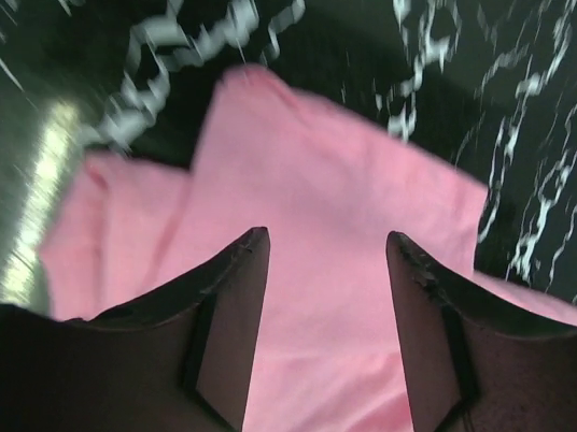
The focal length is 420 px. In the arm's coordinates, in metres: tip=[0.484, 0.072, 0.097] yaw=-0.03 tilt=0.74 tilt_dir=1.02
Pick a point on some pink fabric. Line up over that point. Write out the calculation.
Pink fabric: at (290, 163)
Spot straight below the gripper: (266, 189)
Gap right in the image: about 0.015 m
Gap up in the image: about 0.012 m
Image right, in the arm's axes = (cos(yaw), sin(yaw)) = (cos(-0.03), sin(-0.03)) = (1.000, -0.030)
Image up, in the arm's axes = (-sin(yaw), cos(yaw)) = (0.030, 1.000)
Move = gap right * image right + gap up * image up = 0.015 * (1.000, -0.030) + 0.012 * (0.030, 1.000) = (0.015, 0.012) m
New position = tip + move = (0.484, 0.072) + (0.015, 0.012) = (0.499, 0.084) m
Distance to move = sqrt(0.015^2 + 0.012^2) = 0.019 m
Lined up already (within 0.02 m)? 0.019 < 0.02, so yes
